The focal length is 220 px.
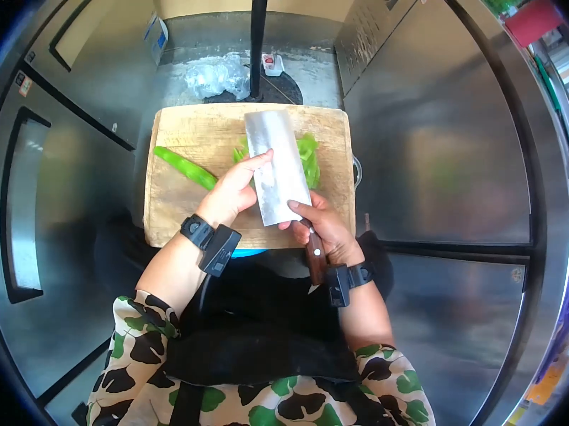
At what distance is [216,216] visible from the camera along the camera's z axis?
0.31 metres

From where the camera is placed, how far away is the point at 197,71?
0.71m

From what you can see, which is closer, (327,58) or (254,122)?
(254,122)

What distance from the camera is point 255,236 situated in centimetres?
45.1

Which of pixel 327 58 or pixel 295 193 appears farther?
pixel 327 58

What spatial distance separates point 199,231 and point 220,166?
0.21m

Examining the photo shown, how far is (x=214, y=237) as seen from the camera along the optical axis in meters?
0.28

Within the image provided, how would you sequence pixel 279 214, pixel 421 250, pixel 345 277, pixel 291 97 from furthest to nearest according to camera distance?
pixel 291 97 → pixel 421 250 → pixel 279 214 → pixel 345 277

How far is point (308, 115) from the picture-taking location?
484 mm

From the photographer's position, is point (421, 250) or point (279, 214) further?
point (421, 250)

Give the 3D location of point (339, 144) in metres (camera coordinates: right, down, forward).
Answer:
(0.132, -0.163, 0.490)

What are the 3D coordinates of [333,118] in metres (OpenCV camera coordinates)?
(0.122, -0.232, 0.492)

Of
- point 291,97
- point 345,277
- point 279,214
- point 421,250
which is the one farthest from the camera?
point 291,97

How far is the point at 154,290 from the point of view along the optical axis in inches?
9.27

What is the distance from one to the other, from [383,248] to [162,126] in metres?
0.59

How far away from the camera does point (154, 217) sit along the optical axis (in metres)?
0.43

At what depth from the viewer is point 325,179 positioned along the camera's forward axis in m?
0.49

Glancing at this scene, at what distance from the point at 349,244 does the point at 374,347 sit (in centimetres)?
17.9

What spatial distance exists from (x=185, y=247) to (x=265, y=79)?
80.8 centimetres

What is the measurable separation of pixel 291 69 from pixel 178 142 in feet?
2.45

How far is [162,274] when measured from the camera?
251mm

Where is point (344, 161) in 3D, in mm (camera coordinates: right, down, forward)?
(141, -121, 492)

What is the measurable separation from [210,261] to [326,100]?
0.90 metres
